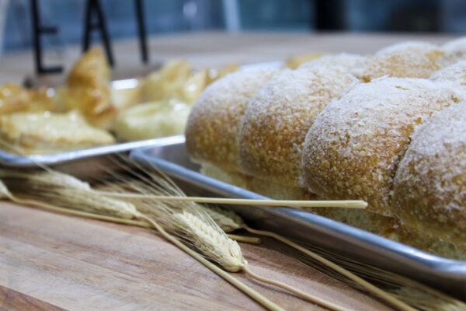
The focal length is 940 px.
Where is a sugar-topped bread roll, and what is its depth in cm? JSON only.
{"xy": [369, 137], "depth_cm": 46.9}
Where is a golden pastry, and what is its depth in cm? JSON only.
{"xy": [89, 89], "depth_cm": 82.4}
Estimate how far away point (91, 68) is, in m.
0.839
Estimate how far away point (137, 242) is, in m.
0.531
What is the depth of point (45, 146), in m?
0.707
